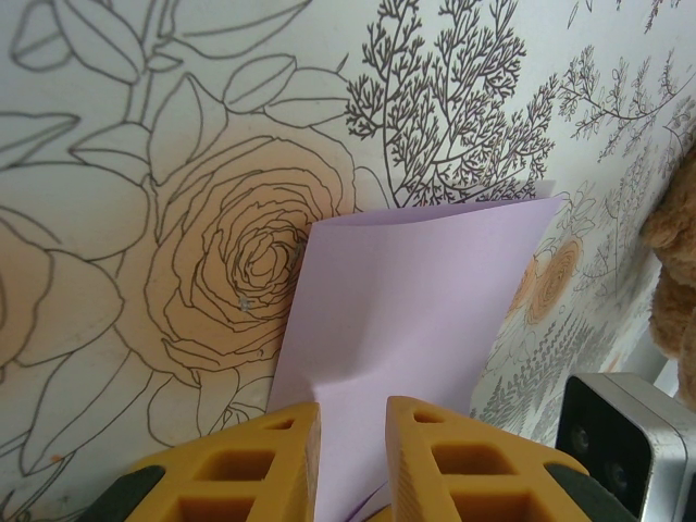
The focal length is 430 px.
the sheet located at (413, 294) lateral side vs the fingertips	right
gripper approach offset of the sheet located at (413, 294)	16 mm
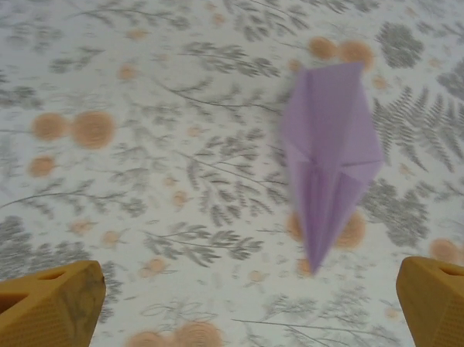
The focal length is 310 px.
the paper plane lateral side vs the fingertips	right
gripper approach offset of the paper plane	210 mm
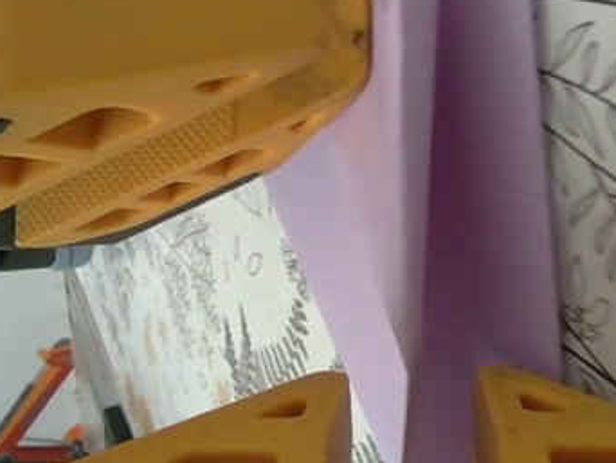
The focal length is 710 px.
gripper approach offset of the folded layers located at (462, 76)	27 mm
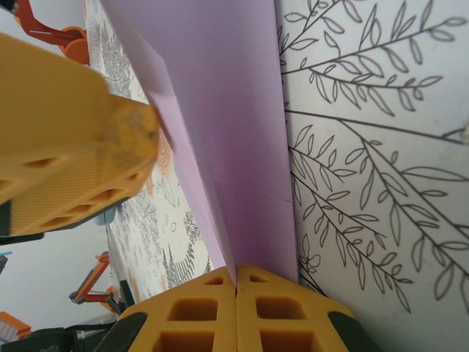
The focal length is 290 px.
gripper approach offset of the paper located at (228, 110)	12 mm
